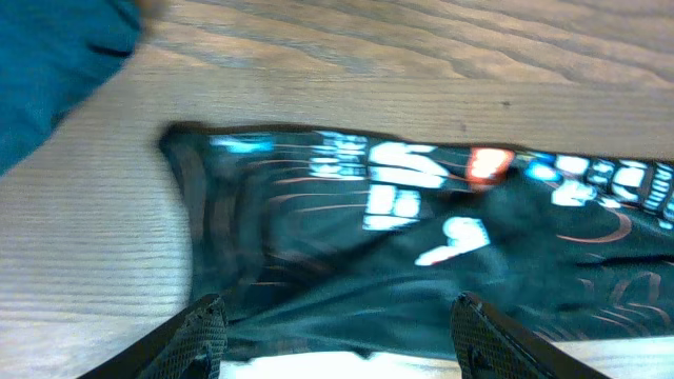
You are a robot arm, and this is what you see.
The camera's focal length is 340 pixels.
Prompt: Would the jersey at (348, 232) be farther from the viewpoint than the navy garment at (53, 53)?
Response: yep

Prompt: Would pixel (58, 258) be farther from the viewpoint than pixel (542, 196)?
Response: nope

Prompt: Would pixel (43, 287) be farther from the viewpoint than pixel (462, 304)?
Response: yep

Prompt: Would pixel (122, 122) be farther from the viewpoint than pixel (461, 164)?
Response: nope

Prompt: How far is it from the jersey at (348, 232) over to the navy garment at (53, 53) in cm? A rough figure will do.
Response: I get 20cm.

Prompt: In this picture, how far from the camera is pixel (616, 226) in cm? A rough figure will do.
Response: 30cm or so.

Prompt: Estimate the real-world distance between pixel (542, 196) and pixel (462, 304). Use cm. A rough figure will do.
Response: Somewhere around 24cm.

